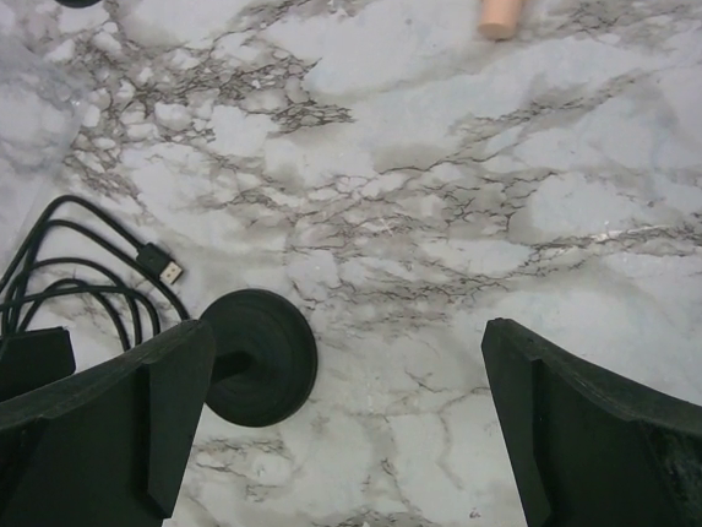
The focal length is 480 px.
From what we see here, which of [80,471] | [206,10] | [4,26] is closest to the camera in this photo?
[80,471]

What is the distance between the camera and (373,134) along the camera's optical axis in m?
0.362

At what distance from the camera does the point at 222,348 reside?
0.382 m

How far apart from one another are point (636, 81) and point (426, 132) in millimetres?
140

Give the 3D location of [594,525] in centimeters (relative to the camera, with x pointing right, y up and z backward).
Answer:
(4.1, -4.3, -7.7)

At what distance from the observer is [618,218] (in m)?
0.308

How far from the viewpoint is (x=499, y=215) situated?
0.332m

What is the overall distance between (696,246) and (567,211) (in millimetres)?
80

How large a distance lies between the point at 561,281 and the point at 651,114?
0.121 meters

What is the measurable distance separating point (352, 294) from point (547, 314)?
140 millimetres

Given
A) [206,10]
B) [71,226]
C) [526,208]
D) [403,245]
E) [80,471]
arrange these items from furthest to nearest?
1. [71,226]
2. [206,10]
3. [403,245]
4. [526,208]
5. [80,471]

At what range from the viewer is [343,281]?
1.210 ft

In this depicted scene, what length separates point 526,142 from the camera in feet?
1.073

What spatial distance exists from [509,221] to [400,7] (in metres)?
0.179

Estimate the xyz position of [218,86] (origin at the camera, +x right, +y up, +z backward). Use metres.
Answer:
(-0.110, 0.148, -0.406)

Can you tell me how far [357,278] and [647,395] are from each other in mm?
287

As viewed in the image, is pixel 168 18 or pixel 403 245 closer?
pixel 403 245

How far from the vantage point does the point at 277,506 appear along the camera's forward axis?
0.386 metres

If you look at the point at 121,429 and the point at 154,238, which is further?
the point at 154,238

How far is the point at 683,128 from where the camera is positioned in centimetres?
29.7

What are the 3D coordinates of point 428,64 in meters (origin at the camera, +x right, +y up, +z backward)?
(0.056, 0.145, -0.349)

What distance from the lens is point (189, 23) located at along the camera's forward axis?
416 mm
